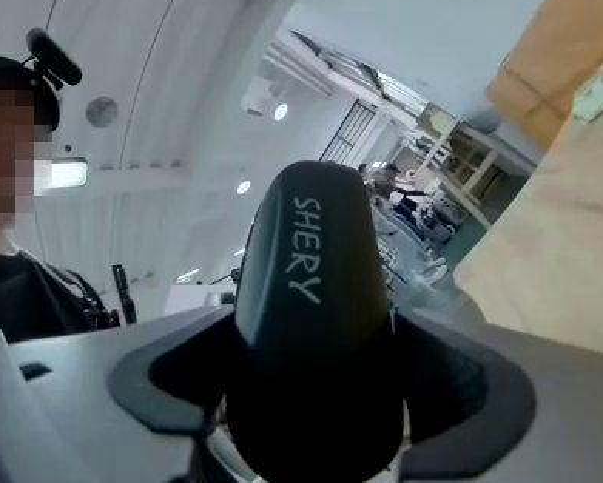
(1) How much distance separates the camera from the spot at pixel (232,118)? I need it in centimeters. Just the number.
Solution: 191.0
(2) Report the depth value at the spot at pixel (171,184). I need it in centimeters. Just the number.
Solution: 208.6
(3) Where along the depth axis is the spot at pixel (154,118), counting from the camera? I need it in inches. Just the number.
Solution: 63.1
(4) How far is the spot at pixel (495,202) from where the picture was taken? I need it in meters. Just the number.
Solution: 1.623
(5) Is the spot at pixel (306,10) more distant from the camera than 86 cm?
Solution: Yes.
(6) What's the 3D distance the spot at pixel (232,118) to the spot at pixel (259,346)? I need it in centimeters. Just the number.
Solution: 225.1
